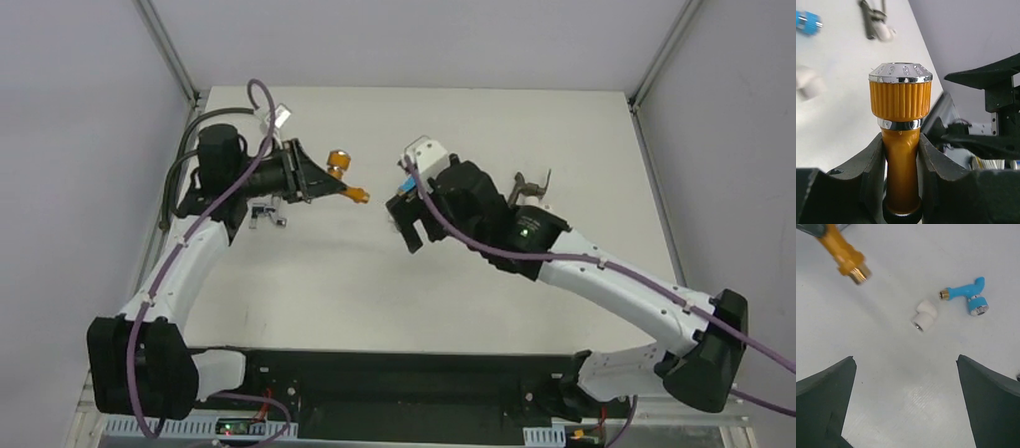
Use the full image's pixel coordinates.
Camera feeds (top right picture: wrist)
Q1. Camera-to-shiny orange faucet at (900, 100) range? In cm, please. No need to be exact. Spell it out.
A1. ten centimetres

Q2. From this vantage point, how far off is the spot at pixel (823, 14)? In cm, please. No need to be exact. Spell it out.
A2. thirty-nine centimetres

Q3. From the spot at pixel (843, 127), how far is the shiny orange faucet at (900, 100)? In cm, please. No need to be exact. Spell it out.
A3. thirty-one centimetres

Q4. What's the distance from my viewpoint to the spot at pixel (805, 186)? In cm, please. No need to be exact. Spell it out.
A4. three centimetres

